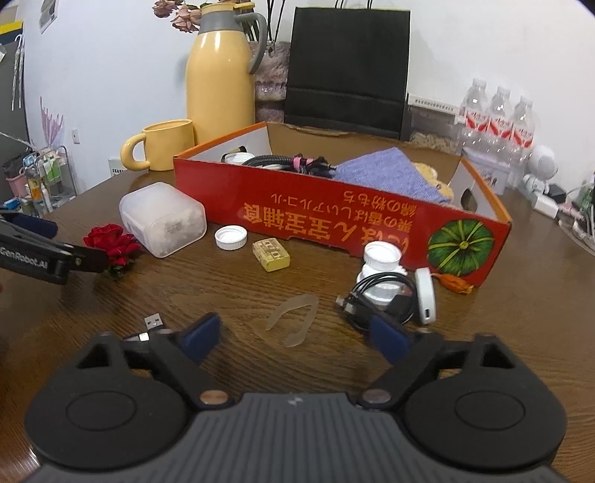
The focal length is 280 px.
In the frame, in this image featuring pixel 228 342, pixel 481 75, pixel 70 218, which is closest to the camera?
pixel 228 342

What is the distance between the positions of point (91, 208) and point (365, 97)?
52.1cm

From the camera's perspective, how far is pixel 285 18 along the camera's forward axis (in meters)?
0.518

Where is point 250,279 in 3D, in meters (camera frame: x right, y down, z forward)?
(-0.037, 0.025, 0.219)

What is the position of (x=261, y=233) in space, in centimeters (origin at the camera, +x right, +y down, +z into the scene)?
(-3.4, -1.4, 26.8)

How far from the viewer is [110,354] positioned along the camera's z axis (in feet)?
0.218

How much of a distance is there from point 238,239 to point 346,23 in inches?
19.42

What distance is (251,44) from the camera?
0.428 m

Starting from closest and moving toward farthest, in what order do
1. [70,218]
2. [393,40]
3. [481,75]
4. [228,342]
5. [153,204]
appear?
1. [228,342]
2. [153,204]
3. [70,218]
4. [393,40]
5. [481,75]

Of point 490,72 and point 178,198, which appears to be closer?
point 178,198

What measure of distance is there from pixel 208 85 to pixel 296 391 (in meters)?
0.490

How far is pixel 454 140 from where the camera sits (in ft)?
1.463

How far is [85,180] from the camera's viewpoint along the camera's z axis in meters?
1.239

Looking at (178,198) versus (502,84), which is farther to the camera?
(502,84)

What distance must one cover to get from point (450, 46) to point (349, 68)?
25.8 cm

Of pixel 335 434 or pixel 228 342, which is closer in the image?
pixel 335 434

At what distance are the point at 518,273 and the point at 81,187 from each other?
1.937 metres

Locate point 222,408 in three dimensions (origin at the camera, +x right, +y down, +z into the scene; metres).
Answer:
(-0.016, 0.035, 0.052)

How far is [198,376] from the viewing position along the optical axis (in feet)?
0.208

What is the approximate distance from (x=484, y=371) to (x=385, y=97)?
533 millimetres

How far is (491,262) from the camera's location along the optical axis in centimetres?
19.7

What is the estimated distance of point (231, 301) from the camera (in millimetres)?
198

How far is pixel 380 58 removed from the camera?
422 millimetres
